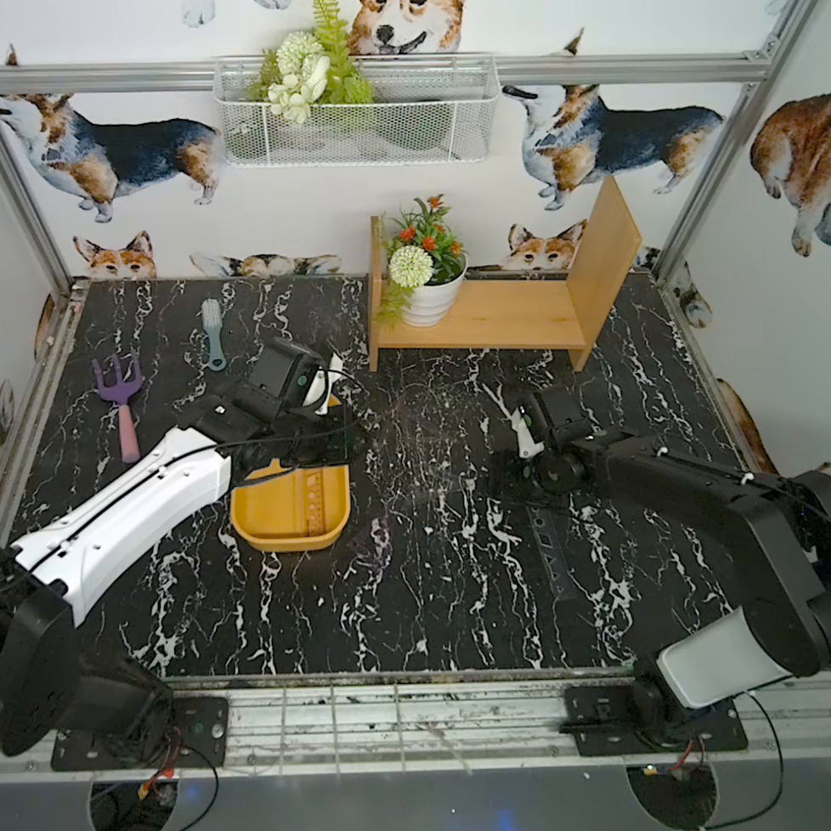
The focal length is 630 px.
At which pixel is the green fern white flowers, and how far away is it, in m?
(307, 70), 0.802 m
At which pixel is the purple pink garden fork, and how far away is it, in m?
(121, 387), 1.081 m
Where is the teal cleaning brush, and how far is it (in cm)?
(211, 311), 117.9 cm
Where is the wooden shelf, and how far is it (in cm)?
(489, 313), 107.9 cm
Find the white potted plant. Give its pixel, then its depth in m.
(432, 302), 0.988 m
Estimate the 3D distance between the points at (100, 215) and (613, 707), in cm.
108.8
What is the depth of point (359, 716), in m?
0.772
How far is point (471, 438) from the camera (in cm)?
101.7
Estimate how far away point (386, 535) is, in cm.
91.3
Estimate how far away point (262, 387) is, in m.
0.639
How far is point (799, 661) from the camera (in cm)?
46.1
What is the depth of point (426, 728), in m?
0.765
